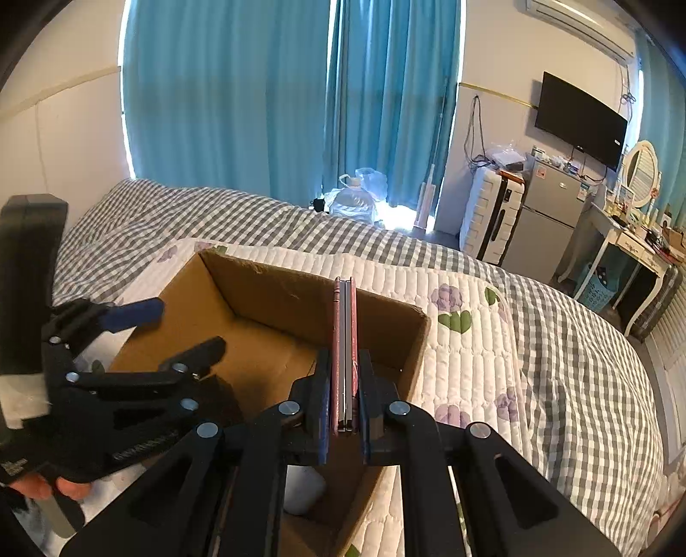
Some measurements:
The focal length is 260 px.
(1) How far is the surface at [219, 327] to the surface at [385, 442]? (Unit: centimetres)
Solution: 25.4
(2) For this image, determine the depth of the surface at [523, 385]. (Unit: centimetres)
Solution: 23.1
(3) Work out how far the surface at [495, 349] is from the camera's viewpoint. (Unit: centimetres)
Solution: 26.4
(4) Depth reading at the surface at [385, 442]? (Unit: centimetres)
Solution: 6.6
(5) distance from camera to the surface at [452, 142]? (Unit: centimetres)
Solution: 149.8
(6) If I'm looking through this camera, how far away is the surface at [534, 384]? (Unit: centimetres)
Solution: 23.3
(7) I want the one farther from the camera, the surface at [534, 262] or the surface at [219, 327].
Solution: surface at [534, 262]
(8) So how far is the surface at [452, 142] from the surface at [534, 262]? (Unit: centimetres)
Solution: 96.4
